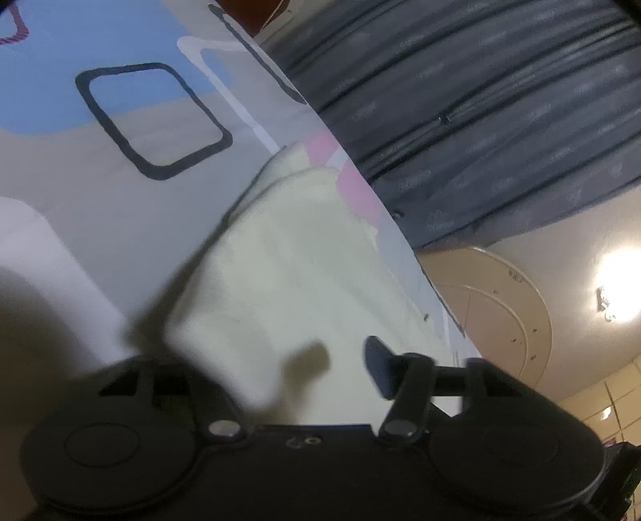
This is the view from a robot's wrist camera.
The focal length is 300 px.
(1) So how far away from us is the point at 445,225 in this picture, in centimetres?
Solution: 124.0 centimetres, roughly.
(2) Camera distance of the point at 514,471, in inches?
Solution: Roughly 1.5 inches.
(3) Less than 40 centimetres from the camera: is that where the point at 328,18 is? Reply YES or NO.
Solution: NO
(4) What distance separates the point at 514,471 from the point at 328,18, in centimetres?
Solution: Somewhere around 137.6 centimetres.
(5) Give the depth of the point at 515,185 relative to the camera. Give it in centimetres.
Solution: I'd estimate 109.4 centimetres.
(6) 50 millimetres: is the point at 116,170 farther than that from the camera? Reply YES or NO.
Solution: YES
